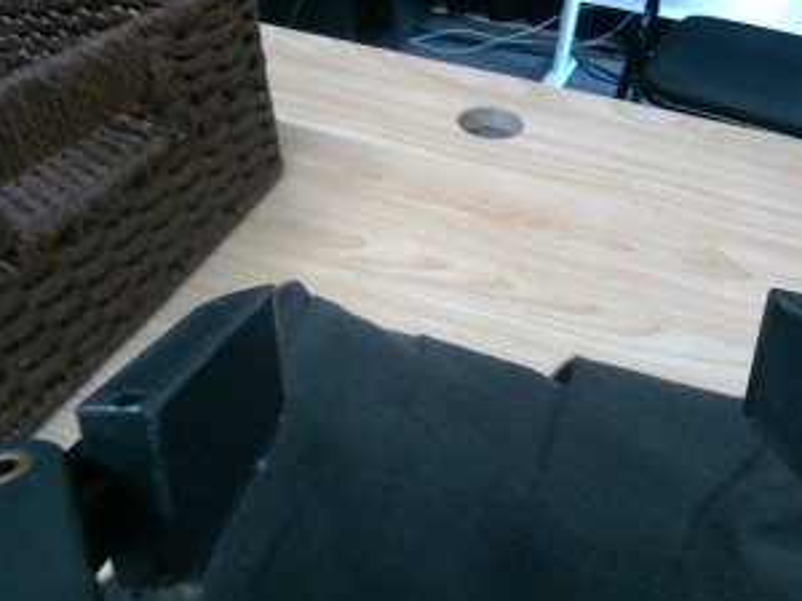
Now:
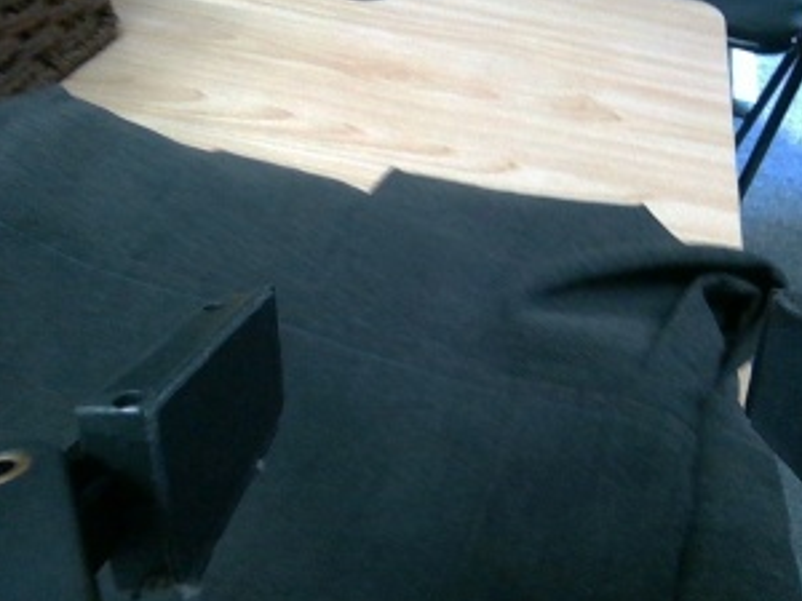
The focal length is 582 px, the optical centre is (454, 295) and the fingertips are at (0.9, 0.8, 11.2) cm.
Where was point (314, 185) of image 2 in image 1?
[511, 376]
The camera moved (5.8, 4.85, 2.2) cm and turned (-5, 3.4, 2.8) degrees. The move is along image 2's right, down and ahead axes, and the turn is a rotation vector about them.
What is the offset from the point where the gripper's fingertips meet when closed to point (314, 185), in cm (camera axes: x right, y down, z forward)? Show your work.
Same point in image 1: (511, 376)
Lens distortion: small
Without the rotation = (511, 376) rotated by (5, -3.4, -2.8) degrees = (479, 322)
Shift in x = 479 - 314 = 165 px
Pixels from centre = 479 - 454 = 25 px
Depth = (focal length × move right - pixels from centre × move ahead) / shift = (582 × 5.8 - 25 × 2.2) / 165 = (3375.6 - 55) / 165 = 3320.6 / 165 = 20.1 cm
Right of the camera = (x - centre x) × depth / focal length = (314 - 454) × 20.1 / 582 = -4.8 cm
Down from the camera = (y - centre y) × depth / focal length = (185 - 295) × 20.1 / 582 = -3.8 cm
From the fingertips = (right, down, depth) - fingertips = (-4.8, -3.8, 20.1) - (0.9, 0.8, 11.2) = (-5.7, -4.6, 8.9) cm
Between the fingers? no
